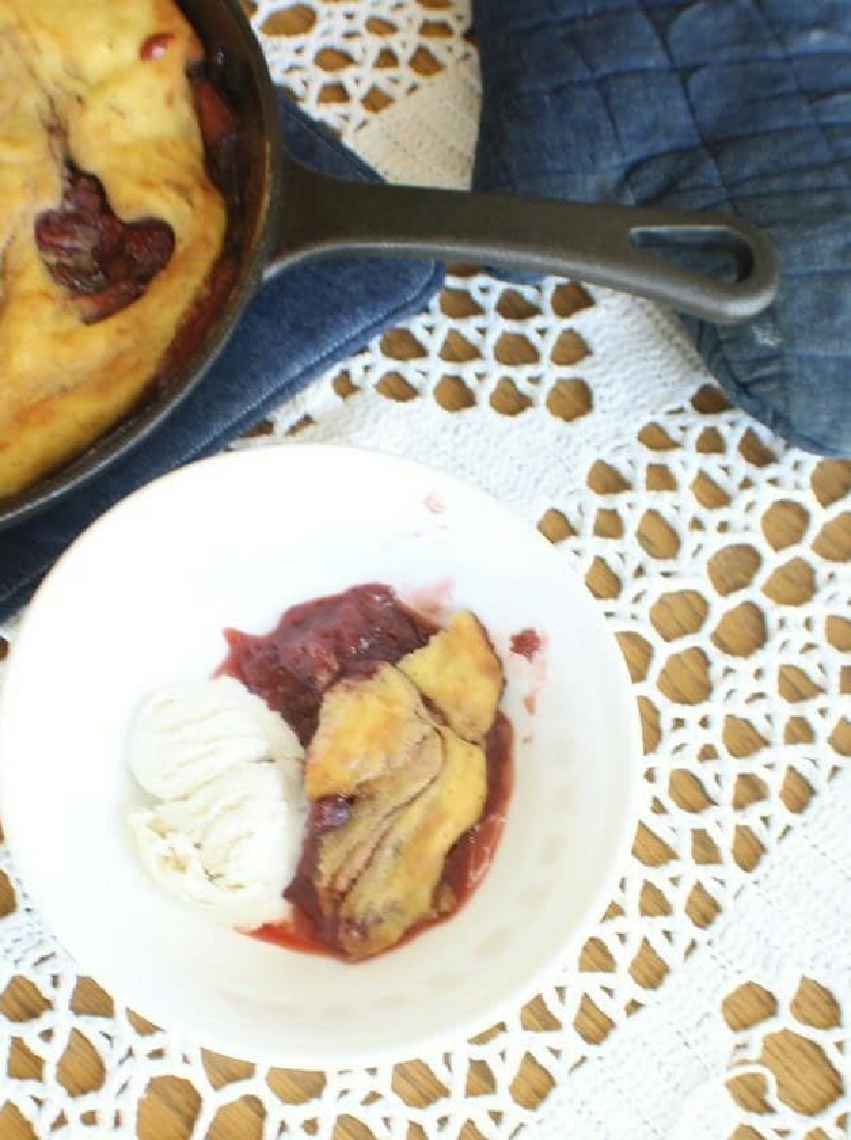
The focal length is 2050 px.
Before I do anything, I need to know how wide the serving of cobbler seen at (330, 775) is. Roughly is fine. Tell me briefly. 11 cm, roughly.
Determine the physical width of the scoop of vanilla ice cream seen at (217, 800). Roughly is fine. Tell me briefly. I'd say 5 cm.
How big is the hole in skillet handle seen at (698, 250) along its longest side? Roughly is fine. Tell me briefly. Maybe 4 cm.
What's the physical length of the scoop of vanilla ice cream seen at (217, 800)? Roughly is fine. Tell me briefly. Probably 7 cm.
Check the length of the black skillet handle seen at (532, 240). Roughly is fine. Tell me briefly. About 14 cm.
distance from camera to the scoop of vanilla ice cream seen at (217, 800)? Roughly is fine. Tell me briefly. Approximately 55 cm.
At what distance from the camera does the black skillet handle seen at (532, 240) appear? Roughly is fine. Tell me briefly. 55 cm.
